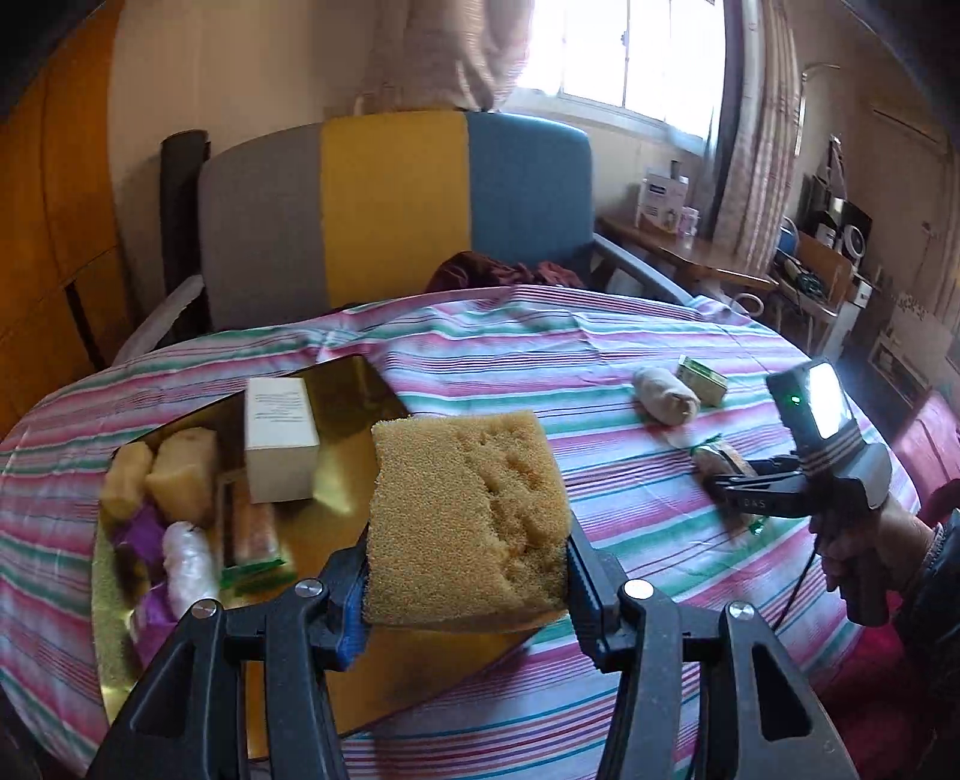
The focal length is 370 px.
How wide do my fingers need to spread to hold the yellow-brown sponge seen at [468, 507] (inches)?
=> about 2 inches
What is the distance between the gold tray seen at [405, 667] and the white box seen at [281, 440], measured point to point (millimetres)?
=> about 165 millimetres
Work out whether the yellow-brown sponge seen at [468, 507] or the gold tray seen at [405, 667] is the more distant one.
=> the gold tray
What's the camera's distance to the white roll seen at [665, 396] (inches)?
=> about 13 inches
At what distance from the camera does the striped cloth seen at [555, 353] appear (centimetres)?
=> about 44 centimetres
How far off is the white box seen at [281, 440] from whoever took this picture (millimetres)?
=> about 225 millimetres
